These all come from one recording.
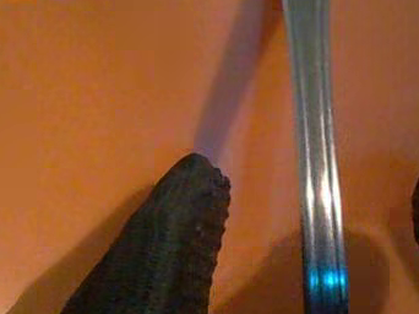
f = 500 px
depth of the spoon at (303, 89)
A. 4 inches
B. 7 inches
A. 4 inches
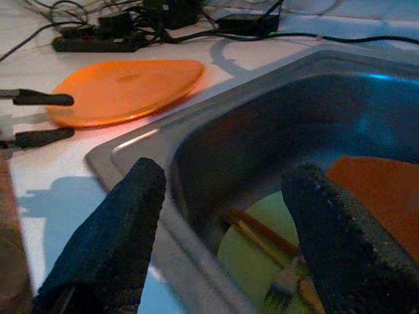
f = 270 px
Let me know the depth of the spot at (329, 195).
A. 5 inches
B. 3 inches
B. 3 inches
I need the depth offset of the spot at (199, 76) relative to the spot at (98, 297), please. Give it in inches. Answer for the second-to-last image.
2 inches
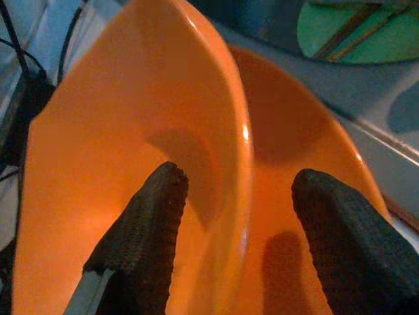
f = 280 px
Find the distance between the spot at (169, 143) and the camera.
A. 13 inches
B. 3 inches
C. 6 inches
C. 6 inches
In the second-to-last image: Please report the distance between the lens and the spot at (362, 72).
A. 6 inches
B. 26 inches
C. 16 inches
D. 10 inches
C. 16 inches
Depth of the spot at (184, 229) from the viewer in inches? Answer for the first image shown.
3 inches
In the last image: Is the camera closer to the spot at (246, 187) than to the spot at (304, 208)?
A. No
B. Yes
B. Yes
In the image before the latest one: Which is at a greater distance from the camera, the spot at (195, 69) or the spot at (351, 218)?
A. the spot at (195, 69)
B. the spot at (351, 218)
A. the spot at (195, 69)
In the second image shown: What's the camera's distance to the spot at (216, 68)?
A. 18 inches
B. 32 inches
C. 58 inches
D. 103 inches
A. 18 inches
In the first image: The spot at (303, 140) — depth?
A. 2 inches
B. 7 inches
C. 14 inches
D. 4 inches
D. 4 inches
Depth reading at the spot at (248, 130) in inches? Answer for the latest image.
3 inches
